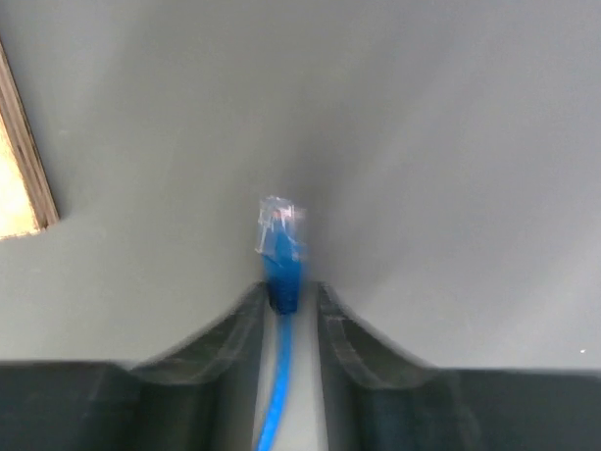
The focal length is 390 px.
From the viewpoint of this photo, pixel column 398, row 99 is 0.137 m away.
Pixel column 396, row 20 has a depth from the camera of 0.129 m.
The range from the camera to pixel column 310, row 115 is 0.134 m.
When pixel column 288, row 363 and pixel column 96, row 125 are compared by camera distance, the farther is pixel column 288, row 363.
